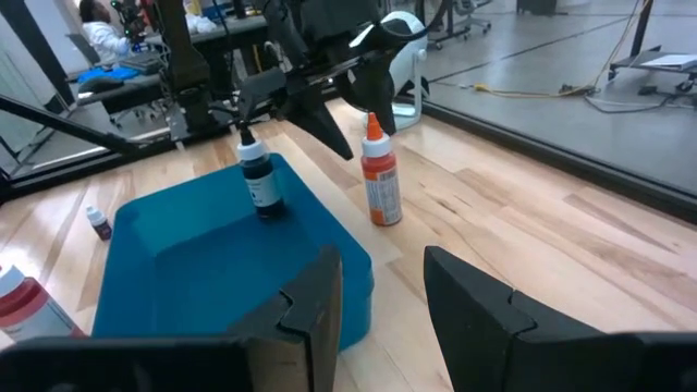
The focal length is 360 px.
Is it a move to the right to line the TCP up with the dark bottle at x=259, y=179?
no
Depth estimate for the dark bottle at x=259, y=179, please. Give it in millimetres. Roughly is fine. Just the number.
396
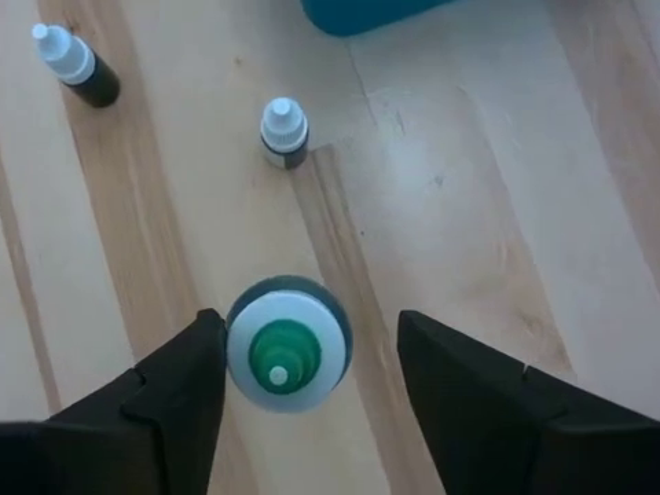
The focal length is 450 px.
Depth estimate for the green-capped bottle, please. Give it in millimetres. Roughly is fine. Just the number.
97
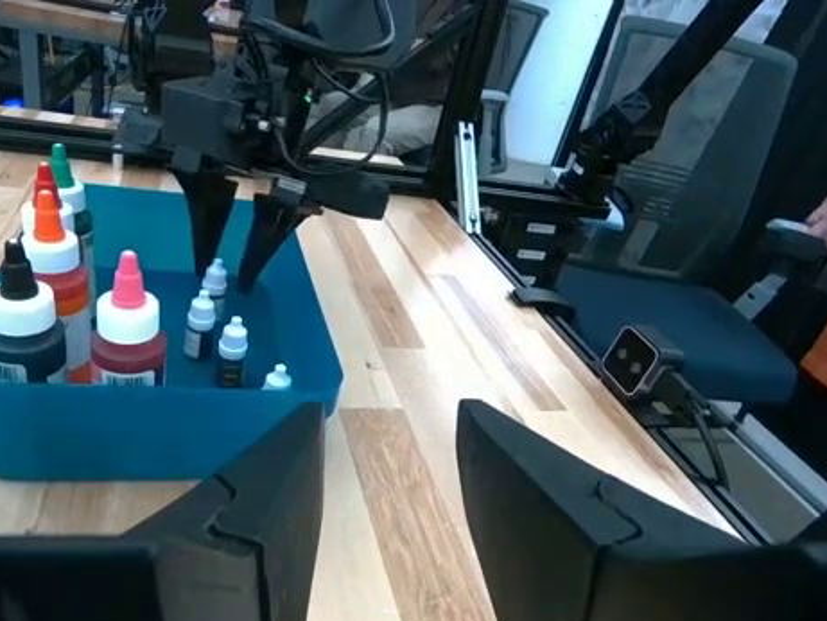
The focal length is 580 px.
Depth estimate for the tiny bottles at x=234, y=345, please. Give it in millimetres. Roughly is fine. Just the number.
363
